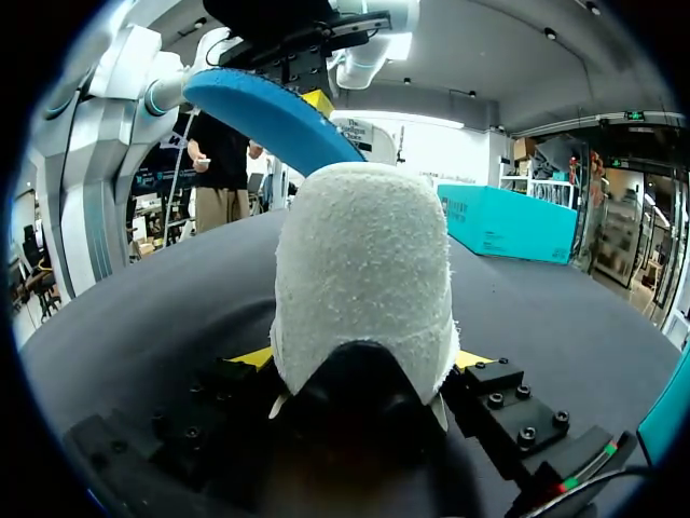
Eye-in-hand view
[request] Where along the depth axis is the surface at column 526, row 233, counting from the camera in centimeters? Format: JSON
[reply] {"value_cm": 39}
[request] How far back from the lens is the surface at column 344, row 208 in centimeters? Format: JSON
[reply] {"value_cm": 7}
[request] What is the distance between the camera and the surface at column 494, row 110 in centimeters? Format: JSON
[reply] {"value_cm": 358}
